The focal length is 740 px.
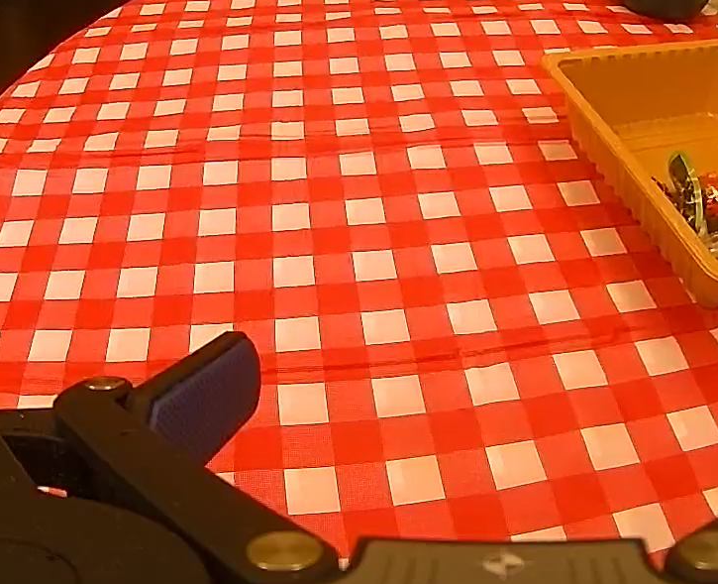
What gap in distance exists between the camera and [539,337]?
17.82 inches

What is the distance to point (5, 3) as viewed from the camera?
100.42 inches

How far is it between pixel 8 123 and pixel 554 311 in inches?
20.30

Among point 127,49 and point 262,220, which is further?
point 127,49

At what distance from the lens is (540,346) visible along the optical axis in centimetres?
44.8

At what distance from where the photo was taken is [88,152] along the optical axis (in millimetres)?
598

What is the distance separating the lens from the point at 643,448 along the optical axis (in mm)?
392

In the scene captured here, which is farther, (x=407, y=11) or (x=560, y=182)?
(x=407, y=11)

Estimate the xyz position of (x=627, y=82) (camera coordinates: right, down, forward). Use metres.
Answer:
(0.229, -0.177, 0.587)

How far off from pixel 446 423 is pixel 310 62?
16.53 inches

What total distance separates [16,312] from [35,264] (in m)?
0.047

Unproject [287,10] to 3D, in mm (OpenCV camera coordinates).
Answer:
(-86, -306, 778)

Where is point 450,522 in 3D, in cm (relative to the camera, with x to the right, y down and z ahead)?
(4.3, 12.0, 37.1)

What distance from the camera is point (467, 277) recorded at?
1.622 ft

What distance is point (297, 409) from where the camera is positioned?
0.423m

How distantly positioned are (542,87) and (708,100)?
0.525 feet

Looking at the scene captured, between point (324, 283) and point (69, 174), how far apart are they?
24.8 centimetres

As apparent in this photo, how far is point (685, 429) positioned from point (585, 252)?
0.513ft

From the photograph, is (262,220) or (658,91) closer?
(262,220)

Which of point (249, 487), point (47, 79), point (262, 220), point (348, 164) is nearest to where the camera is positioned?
point (249, 487)

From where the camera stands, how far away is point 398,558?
65mm

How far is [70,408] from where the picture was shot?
3.86 inches

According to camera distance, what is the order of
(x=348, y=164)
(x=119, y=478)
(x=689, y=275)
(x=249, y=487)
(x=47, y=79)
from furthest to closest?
(x=47, y=79)
(x=348, y=164)
(x=689, y=275)
(x=249, y=487)
(x=119, y=478)
